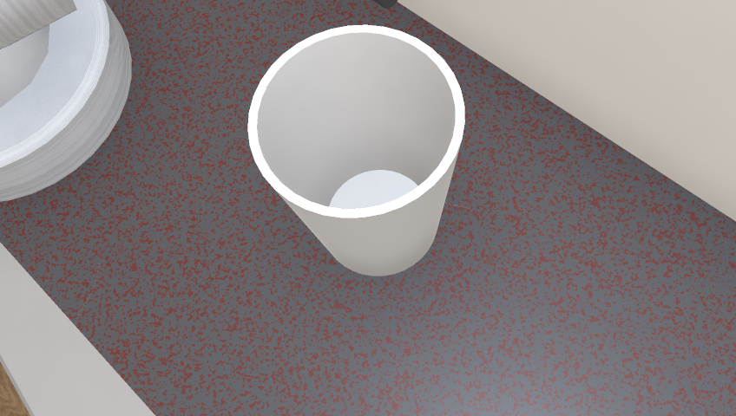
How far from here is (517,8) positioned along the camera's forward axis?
12.38 inches

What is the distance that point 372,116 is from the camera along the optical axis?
322 millimetres

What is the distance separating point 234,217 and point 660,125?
17.3 cm

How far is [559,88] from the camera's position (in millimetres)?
339

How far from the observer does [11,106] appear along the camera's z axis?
0.348 metres

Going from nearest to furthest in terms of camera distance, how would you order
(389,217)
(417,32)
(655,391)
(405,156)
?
(389,217), (655,391), (405,156), (417,32)

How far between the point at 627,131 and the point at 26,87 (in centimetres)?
24.4

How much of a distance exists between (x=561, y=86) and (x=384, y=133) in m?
0.073

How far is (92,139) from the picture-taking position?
1.200 ft

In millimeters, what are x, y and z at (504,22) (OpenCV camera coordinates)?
(53, -72, 329)

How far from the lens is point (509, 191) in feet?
1.149

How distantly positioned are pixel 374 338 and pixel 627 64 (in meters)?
0.139

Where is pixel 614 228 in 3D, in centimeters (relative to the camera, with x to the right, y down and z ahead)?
(9.9, 0.8, 34.0)

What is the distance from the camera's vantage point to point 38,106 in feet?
1.139

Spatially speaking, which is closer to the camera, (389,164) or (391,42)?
(391,42)

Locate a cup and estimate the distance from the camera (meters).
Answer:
[361, 142], 0.337 meters

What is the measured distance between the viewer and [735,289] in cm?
32.6
